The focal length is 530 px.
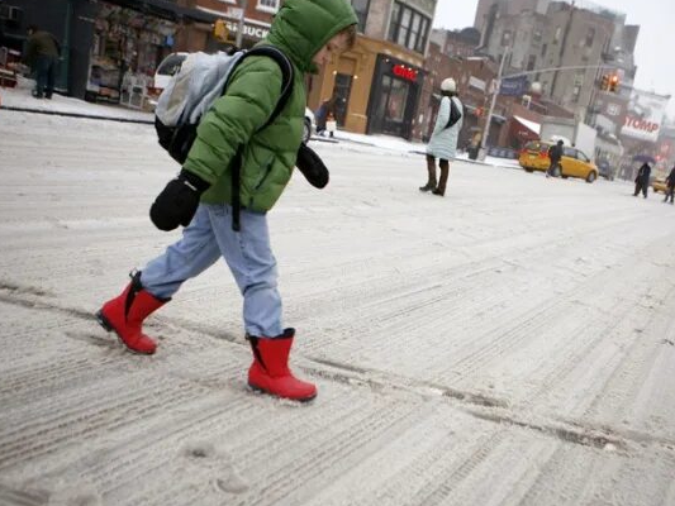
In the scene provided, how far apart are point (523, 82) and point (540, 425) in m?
36.7

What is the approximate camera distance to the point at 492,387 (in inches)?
102

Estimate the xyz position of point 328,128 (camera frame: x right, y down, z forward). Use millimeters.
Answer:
(-328, -4877, 20926)

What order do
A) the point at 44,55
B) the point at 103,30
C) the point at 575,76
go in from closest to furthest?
the point at 44,55 < the point at 103,30 < the point at 575,76

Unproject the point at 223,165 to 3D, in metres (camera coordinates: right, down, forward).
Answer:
(-0.40, -0.31, 1.92)

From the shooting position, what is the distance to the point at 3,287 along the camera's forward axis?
2.88 m

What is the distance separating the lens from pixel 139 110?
16317 mm

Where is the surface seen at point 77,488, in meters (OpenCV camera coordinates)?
(-0.76, 0.69, 1.61)

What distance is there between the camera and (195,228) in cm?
229

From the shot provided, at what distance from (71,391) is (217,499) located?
0.82 m

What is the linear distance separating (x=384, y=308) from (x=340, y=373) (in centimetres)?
103

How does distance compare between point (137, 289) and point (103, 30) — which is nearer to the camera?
point (137, 289)

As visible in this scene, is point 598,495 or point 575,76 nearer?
point 598,495

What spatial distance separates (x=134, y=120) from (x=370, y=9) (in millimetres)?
20428

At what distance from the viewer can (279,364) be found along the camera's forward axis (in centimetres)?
223

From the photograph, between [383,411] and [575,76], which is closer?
[383,411]

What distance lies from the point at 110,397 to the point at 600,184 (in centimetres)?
3396

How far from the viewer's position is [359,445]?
6.58 ft

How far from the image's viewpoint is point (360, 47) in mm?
29637

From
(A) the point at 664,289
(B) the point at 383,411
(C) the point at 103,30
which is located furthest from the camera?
(C) the point at 103,30

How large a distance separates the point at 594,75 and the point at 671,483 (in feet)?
250

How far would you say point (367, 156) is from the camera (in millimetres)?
15808

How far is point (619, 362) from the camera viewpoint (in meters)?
3.15
